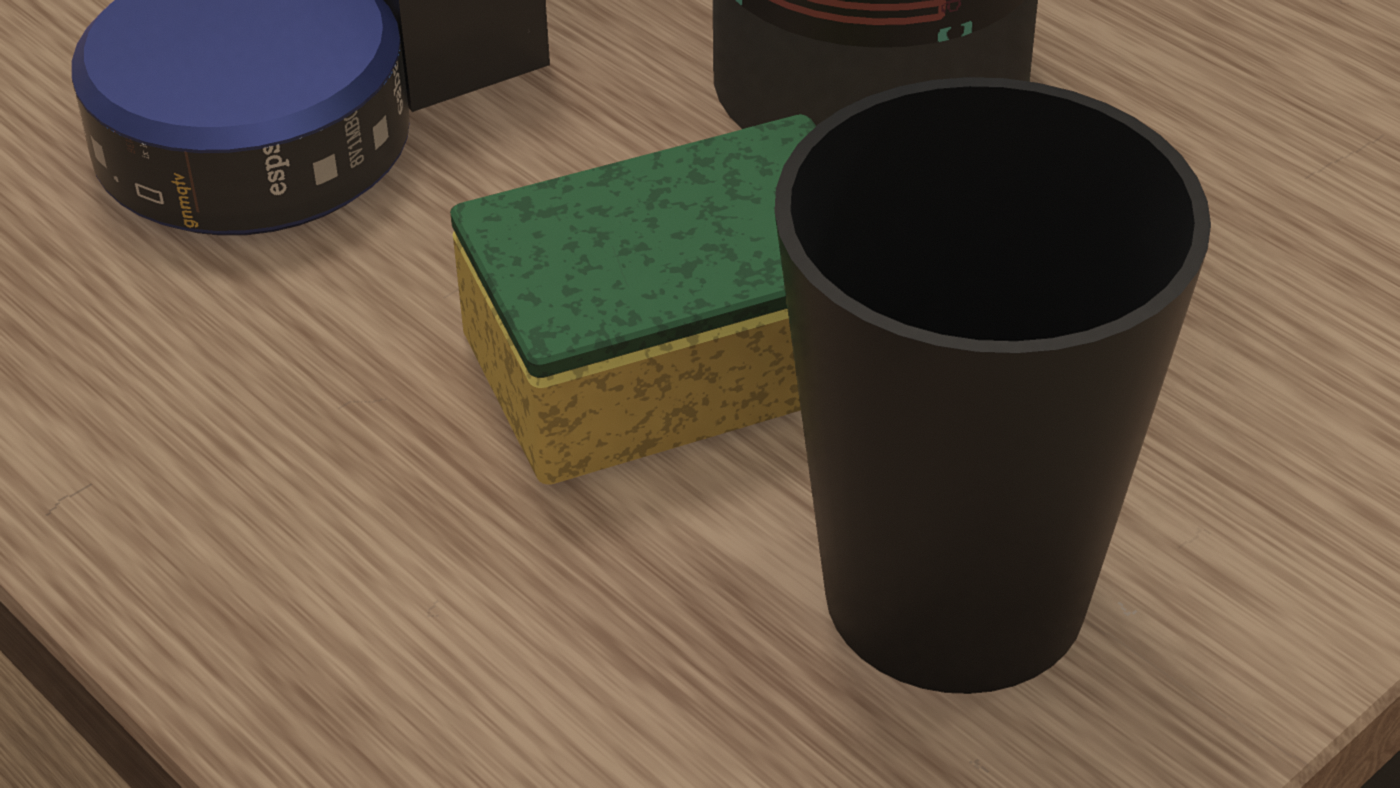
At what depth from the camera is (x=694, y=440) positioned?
0.553 meters

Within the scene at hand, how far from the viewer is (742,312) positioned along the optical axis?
1.743ft

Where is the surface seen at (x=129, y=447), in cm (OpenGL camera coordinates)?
(-13.4, -1.3, -55.7)

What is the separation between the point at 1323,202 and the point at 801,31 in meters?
0.143

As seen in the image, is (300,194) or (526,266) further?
(300,194)

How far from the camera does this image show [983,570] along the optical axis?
466 millimetres

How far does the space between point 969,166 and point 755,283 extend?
0.069 metres

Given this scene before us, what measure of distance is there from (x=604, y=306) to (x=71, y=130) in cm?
19.7

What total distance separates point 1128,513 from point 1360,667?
63mm

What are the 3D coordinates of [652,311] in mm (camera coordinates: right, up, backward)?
(-11, 18, -529)

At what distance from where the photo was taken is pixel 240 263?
60.5cm

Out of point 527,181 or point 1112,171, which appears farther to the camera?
point 527,181

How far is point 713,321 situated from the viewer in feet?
1.738

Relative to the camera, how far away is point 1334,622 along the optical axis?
51.4cm

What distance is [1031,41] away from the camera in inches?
25.03

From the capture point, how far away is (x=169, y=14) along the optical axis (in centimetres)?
62.4

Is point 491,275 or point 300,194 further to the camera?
point 300,194
